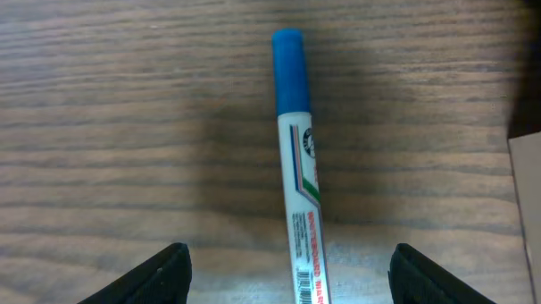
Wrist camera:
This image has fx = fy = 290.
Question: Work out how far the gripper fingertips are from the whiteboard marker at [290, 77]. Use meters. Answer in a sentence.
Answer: The separation between the fingertips and the whiteboard marker at [290, 77] measures 0.075 meters.

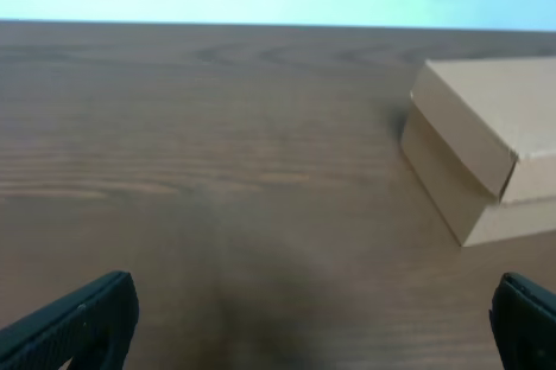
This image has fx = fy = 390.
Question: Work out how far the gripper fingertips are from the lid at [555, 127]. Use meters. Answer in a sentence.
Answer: The separation between the fingertips and the lid at [555, 127] measures 0.258 meters.

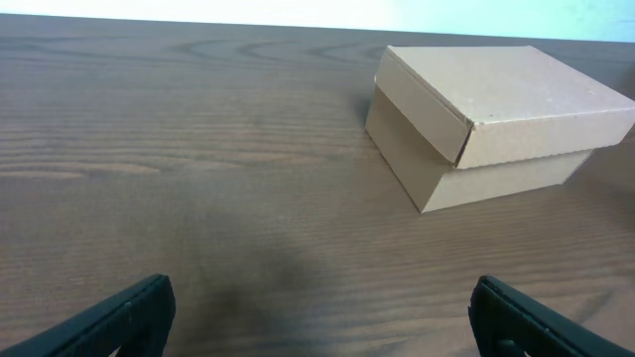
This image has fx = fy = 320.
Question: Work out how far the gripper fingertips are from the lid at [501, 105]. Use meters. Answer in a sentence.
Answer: The separation between the fingertips and the lid at [501, 105] measures 0.228 meters.

